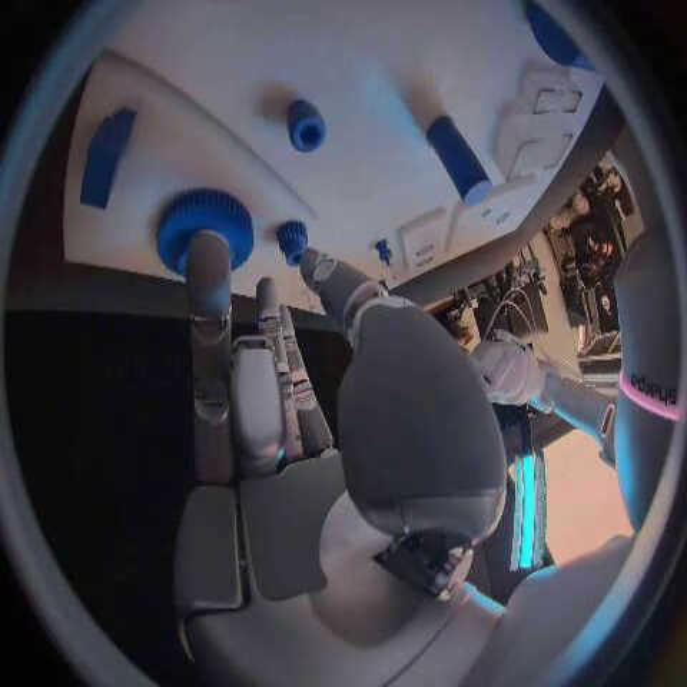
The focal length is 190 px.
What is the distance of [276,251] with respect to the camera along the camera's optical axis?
0.148 metres

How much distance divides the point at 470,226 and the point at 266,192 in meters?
0.227

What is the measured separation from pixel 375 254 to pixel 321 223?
3.56 inches

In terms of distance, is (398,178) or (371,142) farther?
(398,178)

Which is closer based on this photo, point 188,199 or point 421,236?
point 188,199

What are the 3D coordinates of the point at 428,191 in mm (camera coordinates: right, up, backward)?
(70, 95, -124)

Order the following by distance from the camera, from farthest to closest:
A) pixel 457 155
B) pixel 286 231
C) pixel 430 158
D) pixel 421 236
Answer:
1. pixel 421 236
2. pixel 286 231
3. pixel 430 158
4. pixel 457 155

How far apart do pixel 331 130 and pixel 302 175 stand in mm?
27

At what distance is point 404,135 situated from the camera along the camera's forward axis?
72 mm

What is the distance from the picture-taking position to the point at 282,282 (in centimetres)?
19.6

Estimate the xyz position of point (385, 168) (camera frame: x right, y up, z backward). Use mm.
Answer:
(28, 83, -94)

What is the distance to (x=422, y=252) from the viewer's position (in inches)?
8.71

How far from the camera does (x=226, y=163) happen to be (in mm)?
69

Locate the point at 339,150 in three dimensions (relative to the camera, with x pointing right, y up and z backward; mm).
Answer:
(1, 76, -77)

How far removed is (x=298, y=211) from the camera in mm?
118

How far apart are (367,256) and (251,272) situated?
0.409 feet

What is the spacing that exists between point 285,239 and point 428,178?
10.8 centimetres

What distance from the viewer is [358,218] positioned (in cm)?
14.2

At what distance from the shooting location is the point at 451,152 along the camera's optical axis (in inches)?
2.58

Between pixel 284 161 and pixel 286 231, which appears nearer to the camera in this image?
pixel 284 161

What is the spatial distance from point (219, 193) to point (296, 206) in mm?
50

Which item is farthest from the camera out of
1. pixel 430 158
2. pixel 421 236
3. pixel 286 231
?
pixel 421 236

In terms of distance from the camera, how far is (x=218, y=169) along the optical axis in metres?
0.069
